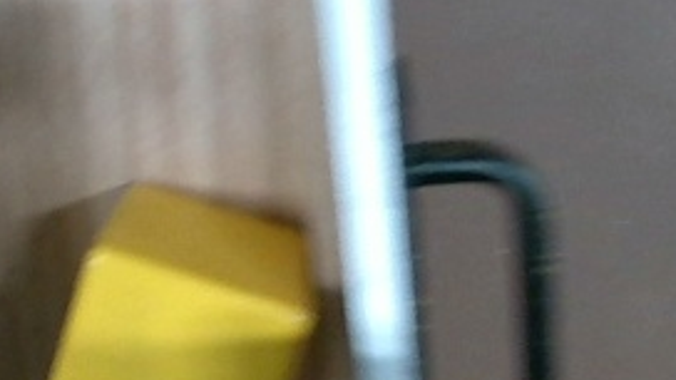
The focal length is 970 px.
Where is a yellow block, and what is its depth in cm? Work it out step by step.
Location: (195, 311)
Opposite edges: (70, 306), (293, 373)
Span in pixels = sqrt((293 - 70)^2 + (373 - 306)^2) = 233 px
Physical span ≈ 4.4 cm
Distance = focal length * physical span / span in pixels = 970 * 4.4 / 233 = 18.3 cm
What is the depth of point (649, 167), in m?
0.36
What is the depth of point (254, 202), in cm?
20.7
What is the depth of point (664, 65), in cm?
35.1
